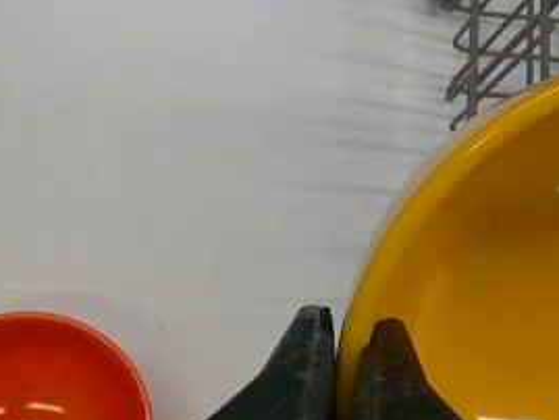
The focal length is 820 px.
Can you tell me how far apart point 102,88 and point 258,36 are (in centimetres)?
10.0

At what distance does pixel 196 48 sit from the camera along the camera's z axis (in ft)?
1.652

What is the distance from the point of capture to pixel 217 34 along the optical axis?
0.510 meters

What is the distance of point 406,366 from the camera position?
112mm

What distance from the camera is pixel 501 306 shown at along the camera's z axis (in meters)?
0.165

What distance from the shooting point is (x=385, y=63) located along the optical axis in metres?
0.528

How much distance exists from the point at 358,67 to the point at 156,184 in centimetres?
15.0

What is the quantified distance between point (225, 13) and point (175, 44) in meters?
0.039

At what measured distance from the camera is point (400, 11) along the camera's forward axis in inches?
21.40

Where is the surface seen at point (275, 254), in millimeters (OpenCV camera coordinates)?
(-1, 26, 472)

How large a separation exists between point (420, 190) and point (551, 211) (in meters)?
0.056

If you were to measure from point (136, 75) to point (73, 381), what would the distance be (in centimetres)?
18.4

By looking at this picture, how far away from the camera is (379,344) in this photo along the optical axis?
0.122 metres

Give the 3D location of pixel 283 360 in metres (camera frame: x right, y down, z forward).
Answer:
(0.001, 0.022, 0.119)

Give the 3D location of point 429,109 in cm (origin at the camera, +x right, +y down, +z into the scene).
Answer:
(9.8, -6.5, 52.4)

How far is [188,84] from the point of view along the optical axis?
49.6 centimetres

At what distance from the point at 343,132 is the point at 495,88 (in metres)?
0.102

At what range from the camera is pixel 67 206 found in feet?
1.505
